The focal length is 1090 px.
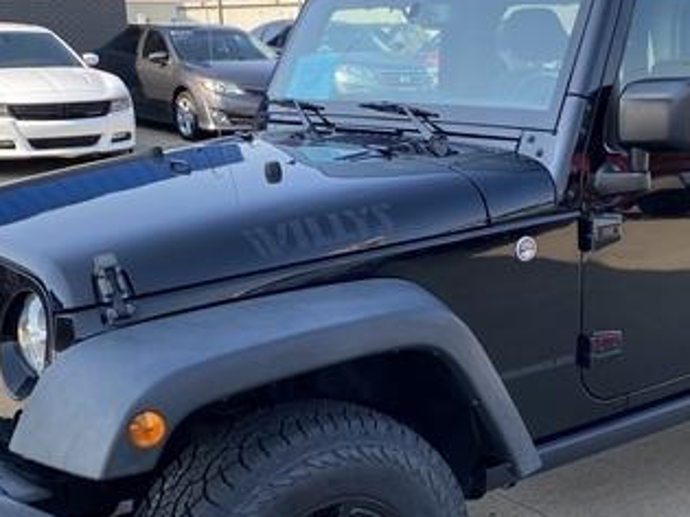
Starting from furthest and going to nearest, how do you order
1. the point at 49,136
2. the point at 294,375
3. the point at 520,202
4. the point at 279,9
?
the point at 279,9 → the point at 49,136 → the point at 520,202 → the point at 294,375

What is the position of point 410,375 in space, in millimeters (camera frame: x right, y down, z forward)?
(162, 287, 2653)

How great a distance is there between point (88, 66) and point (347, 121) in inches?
365

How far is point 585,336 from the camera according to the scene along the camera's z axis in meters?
2.86

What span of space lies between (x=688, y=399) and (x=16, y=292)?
75.0 inches

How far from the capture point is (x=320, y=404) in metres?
2.37

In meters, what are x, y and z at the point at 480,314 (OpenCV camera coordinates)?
(0.33, 0.14, 2.64)

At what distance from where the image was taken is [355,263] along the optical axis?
246cm

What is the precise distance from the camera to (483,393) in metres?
2.48

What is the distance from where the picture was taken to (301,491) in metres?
2.20

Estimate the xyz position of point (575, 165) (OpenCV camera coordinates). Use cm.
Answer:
(59, -24, 278)

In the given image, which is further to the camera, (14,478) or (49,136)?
(49,136)

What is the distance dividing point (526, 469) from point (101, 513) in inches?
39.1

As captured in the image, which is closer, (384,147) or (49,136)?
(384,147)

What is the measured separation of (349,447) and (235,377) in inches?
13.0

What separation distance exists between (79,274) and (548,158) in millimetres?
1220

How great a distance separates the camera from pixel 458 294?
8.53 feet

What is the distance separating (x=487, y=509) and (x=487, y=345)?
121cm

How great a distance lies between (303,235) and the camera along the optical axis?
243cm

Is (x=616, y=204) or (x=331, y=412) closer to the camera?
(x=331, y=412)

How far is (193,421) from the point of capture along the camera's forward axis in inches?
92.1

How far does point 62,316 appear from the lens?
7.28 ft

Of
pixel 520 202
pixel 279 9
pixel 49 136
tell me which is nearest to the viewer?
pixel 520 202
